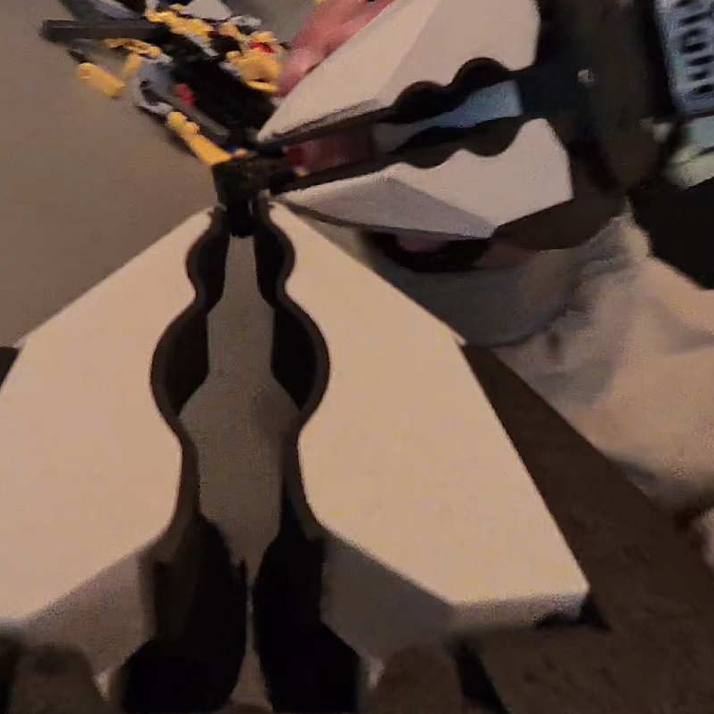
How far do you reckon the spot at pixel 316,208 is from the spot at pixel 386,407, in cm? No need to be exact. From the spot at pixel 316,208 to the spot at pixel 386,407 it is 7cm.
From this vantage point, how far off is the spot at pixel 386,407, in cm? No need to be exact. From the lens, the spot at pixel 386,407 is about 9cm away.
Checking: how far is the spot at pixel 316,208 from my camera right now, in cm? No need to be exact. The camera is separated from the spot at pixel 316,208 by 15cm.
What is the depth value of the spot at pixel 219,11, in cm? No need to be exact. Looking through the camera, the spot at pixel 219,11 is about 48cm away.
